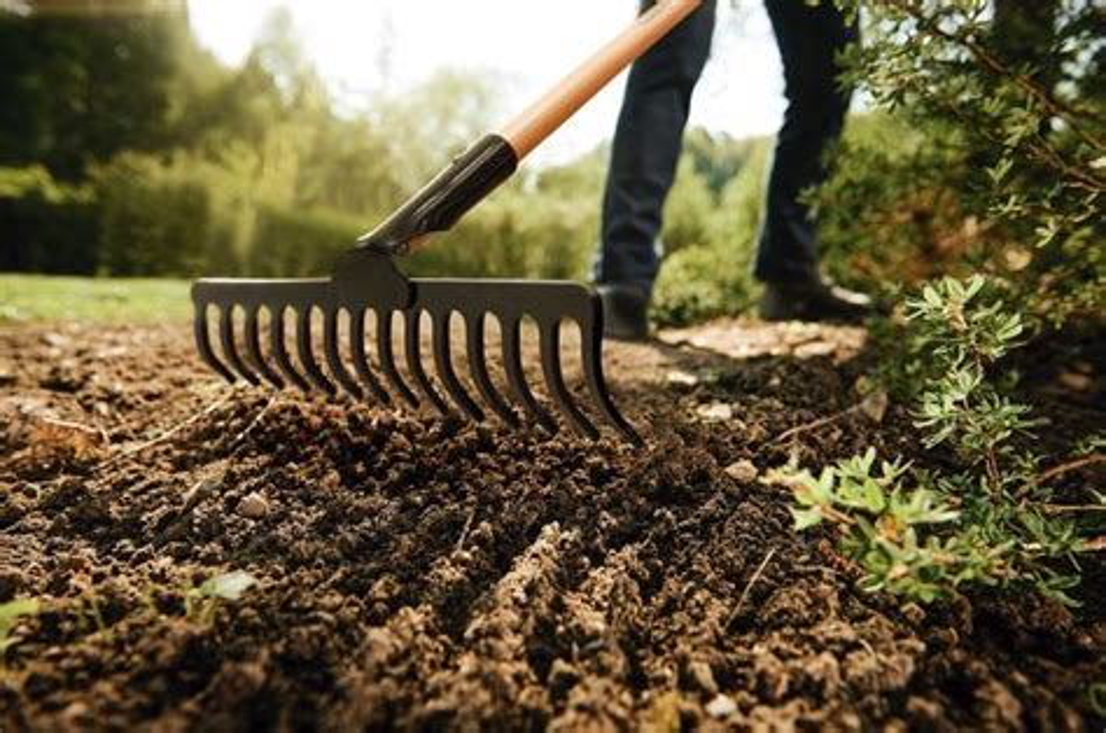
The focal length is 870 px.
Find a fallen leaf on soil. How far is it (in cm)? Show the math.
Pixel: (66, 437)
Opposite edges: (31, 433), (103, 444)
Size in the image = √((103 − 31)² + (444 − 433)²) = 73 px
Physical size ≈ 6.3 cm
Distance = focal length × physical size ÷ size in the image = 870 × 6.3 ÷ 73 = 75.1 cm
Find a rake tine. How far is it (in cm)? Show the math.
Pixel: (600, 384)
Opposite edges: (584, 330), (635, 447)
Size in the image = √((635 − 584)² + (447 − 330)²) = 128 px
Physical size ≈ 9.1 cm
Distance = focal length × physical size ÷ size in the image = 870 × 9.1 ÷ 128 = 61.9 cm
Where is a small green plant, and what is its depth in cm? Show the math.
Pixel: (964, 496)
Opposite edges: (936, 598), (971, 278)
Size in the image = √((971 − 936)² + (598 − 278)²) = 322 px
Physical size ≈ 20.9 cm
Distance = focal length × physical size ÷ size in the image = 870 × 20.9 ÷ 322 = 56.5 cm
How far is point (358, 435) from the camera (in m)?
0.728
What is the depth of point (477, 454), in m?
0.699
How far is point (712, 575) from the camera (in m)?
0.563
